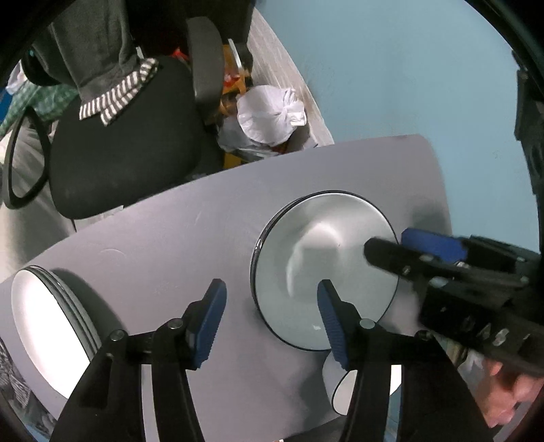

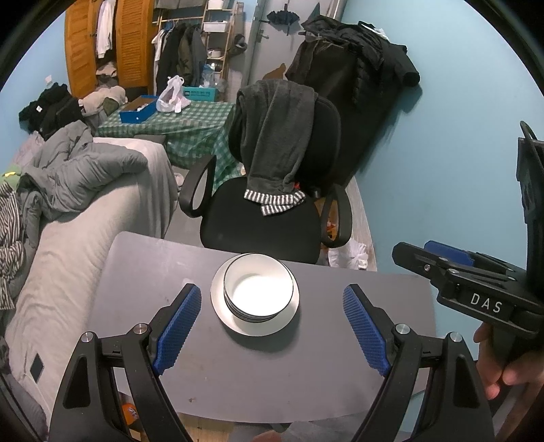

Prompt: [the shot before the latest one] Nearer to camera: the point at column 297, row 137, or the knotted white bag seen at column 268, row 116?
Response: the knotted white bag seen at column 268, row 116

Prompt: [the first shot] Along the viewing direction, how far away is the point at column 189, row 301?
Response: 17.7 cm

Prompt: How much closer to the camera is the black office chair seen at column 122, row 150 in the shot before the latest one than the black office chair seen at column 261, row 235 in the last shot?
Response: 42.4 cm

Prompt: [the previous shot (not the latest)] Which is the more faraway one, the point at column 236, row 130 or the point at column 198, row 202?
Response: the point at column 236, row 130

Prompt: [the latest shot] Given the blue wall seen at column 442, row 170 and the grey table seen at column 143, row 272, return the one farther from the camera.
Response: the blue wall

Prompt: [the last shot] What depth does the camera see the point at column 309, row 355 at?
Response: 38.0 cm

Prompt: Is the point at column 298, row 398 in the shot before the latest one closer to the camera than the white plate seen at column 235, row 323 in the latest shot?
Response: yes

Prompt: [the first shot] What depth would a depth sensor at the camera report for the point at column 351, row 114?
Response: 40.1 cm

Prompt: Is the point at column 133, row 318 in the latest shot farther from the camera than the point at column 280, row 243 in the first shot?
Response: yes

